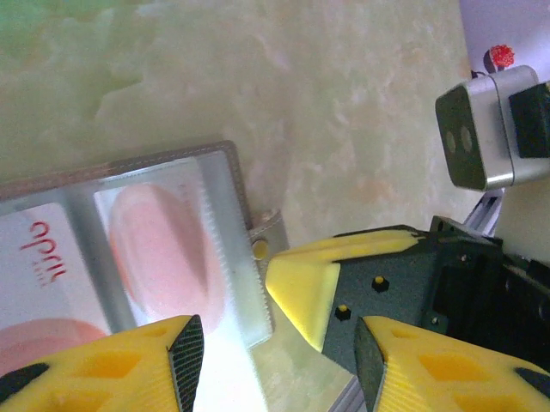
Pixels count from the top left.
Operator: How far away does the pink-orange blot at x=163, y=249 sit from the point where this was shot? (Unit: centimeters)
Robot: It's roughly 13.5 cm from the lens.
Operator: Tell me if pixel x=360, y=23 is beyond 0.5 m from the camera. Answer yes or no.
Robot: No
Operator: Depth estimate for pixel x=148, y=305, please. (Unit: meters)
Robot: The depth is 0.132 m.
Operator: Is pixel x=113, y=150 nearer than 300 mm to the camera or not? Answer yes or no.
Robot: Yes
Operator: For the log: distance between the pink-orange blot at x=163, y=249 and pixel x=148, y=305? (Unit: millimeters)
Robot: My estimate is 22 mm.
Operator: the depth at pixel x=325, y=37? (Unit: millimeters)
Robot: Estimated at 223 mm.
